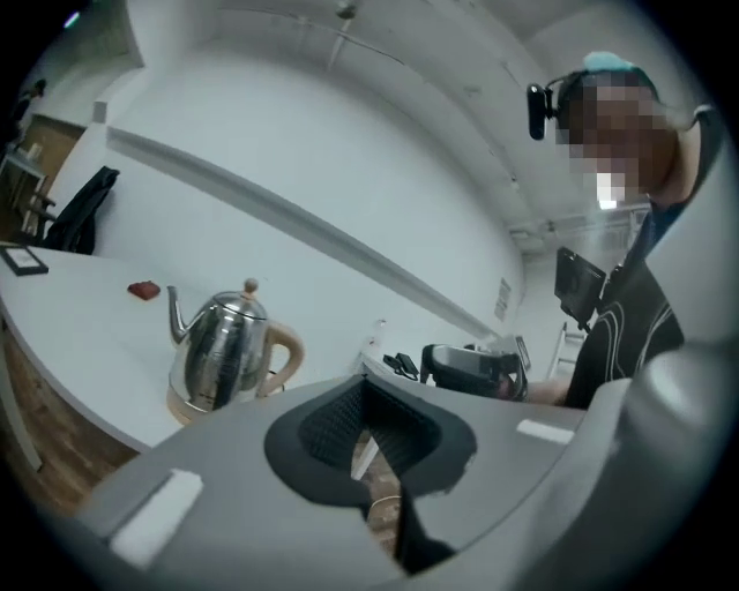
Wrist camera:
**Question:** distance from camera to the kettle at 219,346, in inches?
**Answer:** 7.3 in

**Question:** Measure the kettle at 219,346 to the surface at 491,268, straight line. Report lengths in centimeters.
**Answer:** 235.5 cm

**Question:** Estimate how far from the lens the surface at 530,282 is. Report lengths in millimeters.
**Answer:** 2265 mm

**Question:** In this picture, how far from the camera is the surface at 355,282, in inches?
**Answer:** 49.2 in

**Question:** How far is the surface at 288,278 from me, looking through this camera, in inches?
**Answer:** 42.0 in

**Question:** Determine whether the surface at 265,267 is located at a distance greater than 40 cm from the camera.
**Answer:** yep

